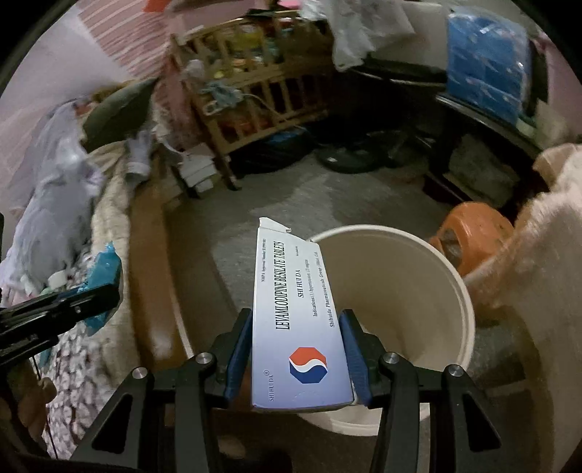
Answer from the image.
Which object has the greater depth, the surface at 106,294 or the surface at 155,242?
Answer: The surface at 155,242.
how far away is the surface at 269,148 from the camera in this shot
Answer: Depth: 1008 millimeters.
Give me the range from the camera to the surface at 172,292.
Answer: The depth is 207 millimeters.
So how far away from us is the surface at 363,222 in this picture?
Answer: 798 millimeters from the camera.
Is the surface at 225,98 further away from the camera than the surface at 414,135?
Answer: No
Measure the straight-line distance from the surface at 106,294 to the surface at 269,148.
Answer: Close to 1056 millimeters.
